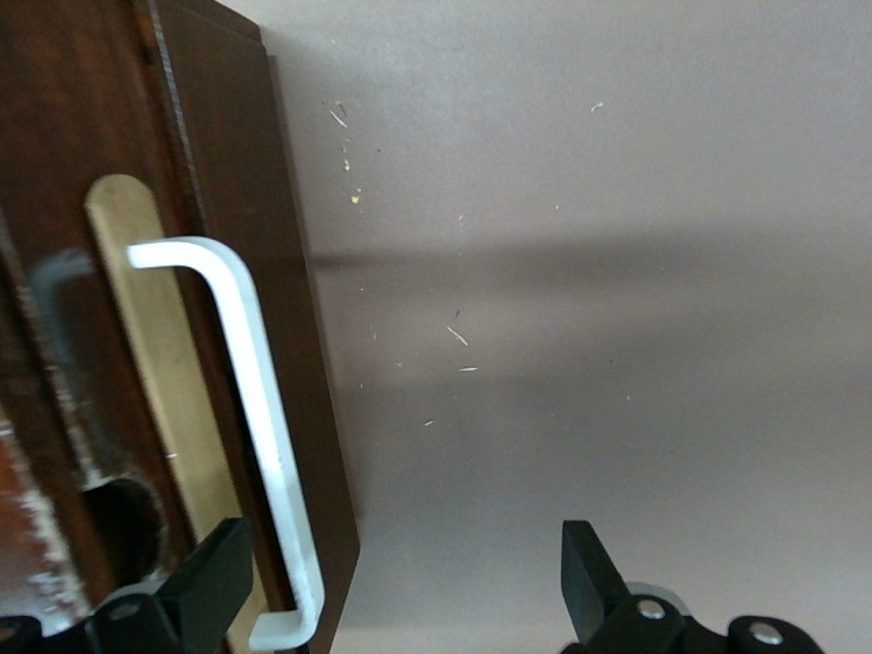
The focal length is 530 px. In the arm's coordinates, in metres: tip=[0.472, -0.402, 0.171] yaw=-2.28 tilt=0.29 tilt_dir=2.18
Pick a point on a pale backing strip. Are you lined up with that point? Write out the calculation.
Pale backing strip: pixel (165, 410)
Going straight down, the gripper lands at: (444, 330)
Gap right in the picture ≈ -0.080 m
Gap up in the picture ≈ 0.034 m, after correcting for the viewing angle (in raw pixels, the point is below the landing spot)
Picture right, in the arm's axes = (cos(yaw), sin(yaw)) = (cos(-2.28), sin(-2.28)) = (-0.651, -0.759)
Picture up, in the arm's axes = (-sin(yaw), cos(yaw)) = (0.759, -0.651)
Move = gap right × picture right + gap up × picture up = -0.080 × (-0.651, -0.759) + 0.034 × (0.759, -0.651) = (0.078, 0.039) m
New position = tip + move = (0.472, -0.402) + (0.078, 0.039) = (0.550, -0.363) m
Distance to move = √(0.078² + 0.039²) = 0.087 m
Lined up (within 0.02 m)? 0.087 ≥ 0.02, so no
